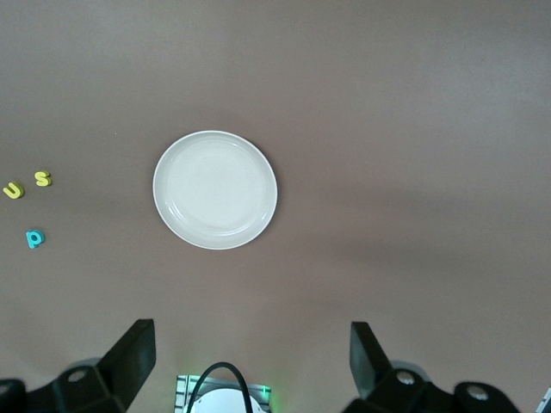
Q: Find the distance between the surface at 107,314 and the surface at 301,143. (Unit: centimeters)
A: 49.4 centimetres
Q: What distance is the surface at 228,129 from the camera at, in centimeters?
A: 52.7 centimetres
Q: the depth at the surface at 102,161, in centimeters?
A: 54.5 centimetres
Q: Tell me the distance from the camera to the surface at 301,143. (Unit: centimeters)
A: 53.4 centimetres
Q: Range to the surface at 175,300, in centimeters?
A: 63.1 centimetres
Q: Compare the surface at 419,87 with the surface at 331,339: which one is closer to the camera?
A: The surface at 419,87
